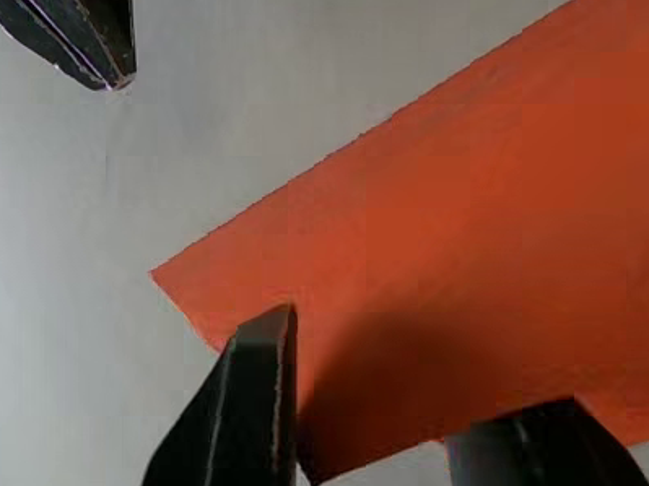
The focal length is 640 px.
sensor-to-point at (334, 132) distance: 14 centimetres
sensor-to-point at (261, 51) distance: 16 centimetres
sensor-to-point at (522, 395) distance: 7 centimetres
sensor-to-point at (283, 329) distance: 7 centimetres
